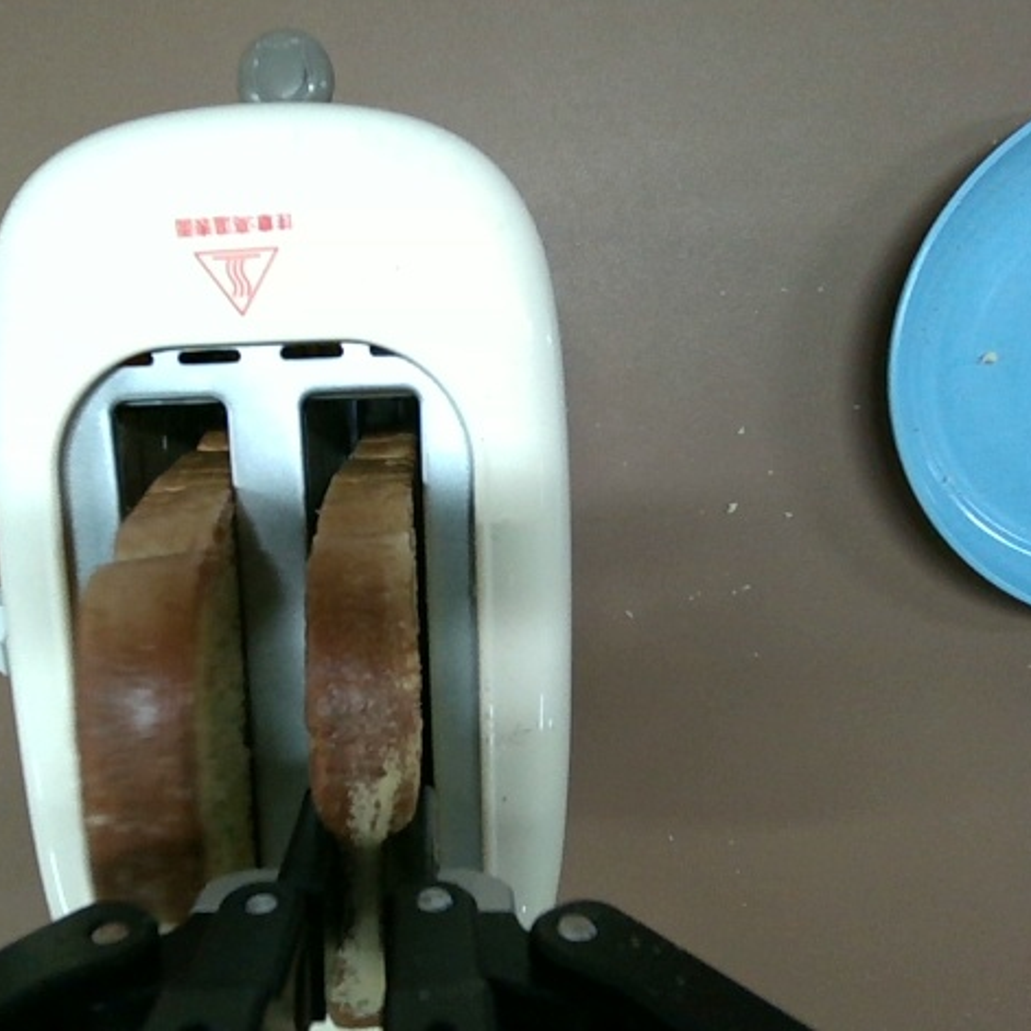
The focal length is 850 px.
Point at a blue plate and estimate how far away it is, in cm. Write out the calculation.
Location: (1005, 320)
Opposite edges: (1001, 147), (1001, 587)
Span in pixels = 587 - 147 = 440 px
Real span ~ 15.6 cm
Depth = focal length * real span / span in pixels = 850 * 15.6 / 440 = 30.1 cm
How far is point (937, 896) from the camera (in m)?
0.358
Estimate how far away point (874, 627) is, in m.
0.341
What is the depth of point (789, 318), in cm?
32.4
